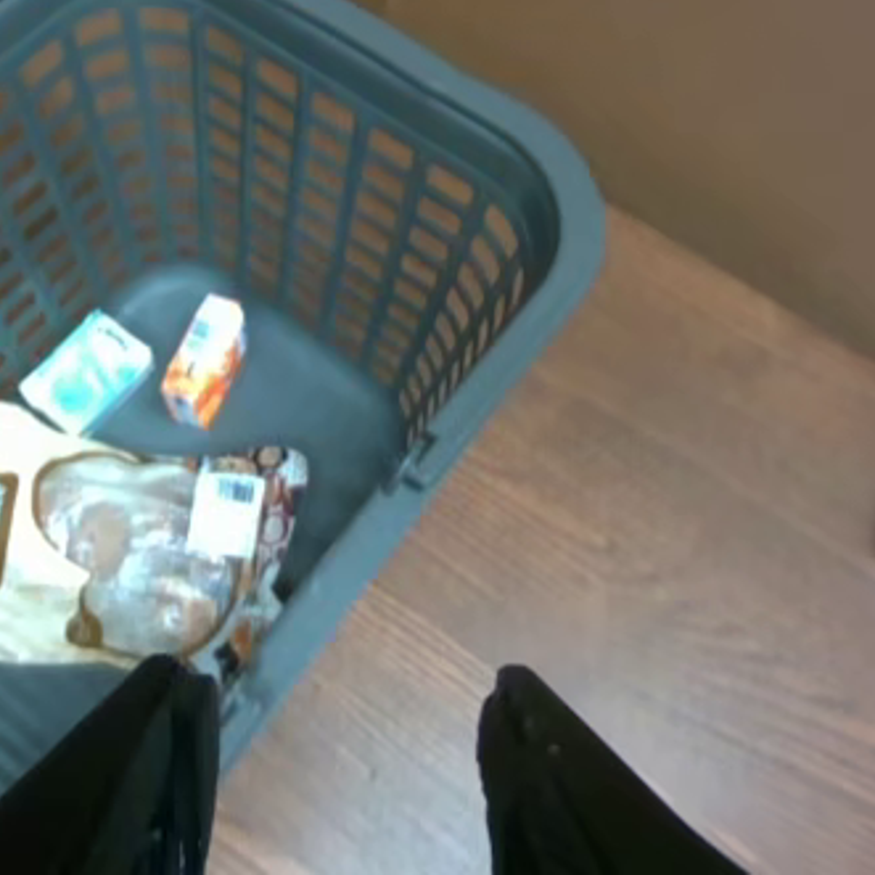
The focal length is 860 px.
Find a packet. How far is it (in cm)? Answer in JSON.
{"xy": [56, 580], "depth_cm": 49.2}
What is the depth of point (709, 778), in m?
0.534
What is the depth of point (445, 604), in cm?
56.8
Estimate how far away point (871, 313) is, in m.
0.654
